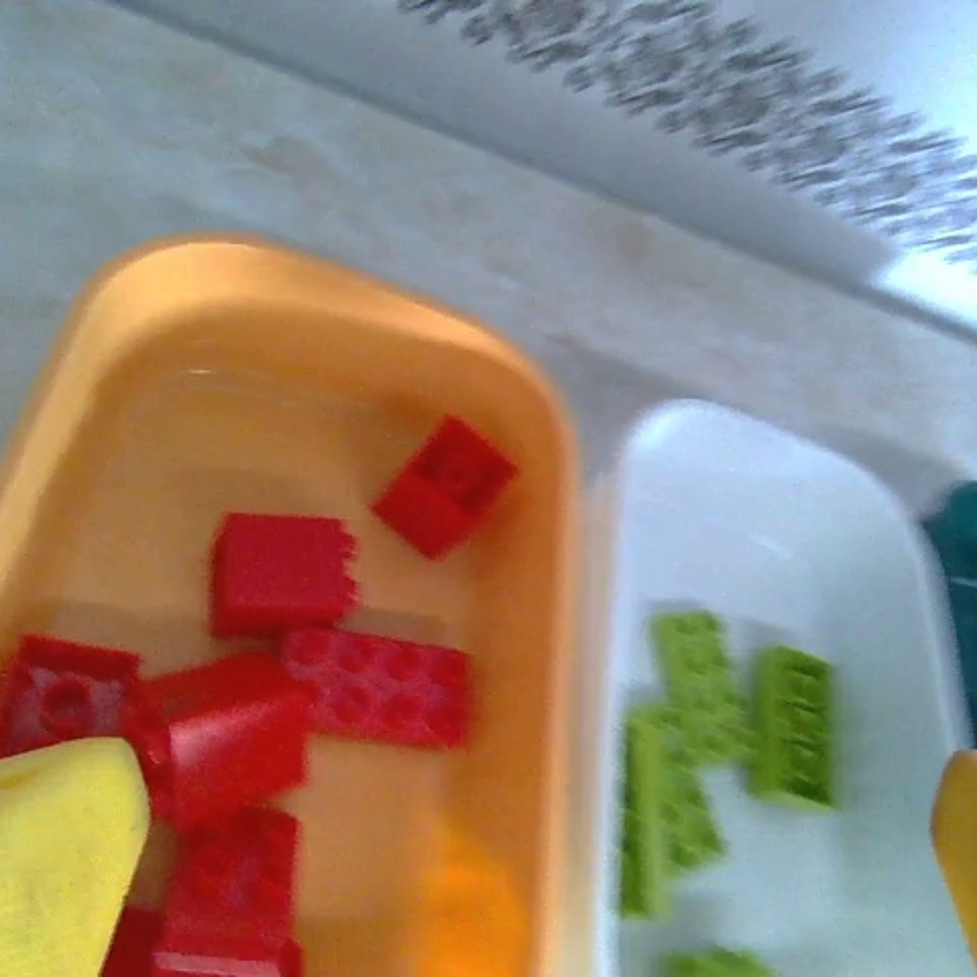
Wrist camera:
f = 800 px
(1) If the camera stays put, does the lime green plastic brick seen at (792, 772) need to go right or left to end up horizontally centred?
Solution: left
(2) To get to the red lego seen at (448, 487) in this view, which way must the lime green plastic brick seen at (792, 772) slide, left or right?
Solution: left
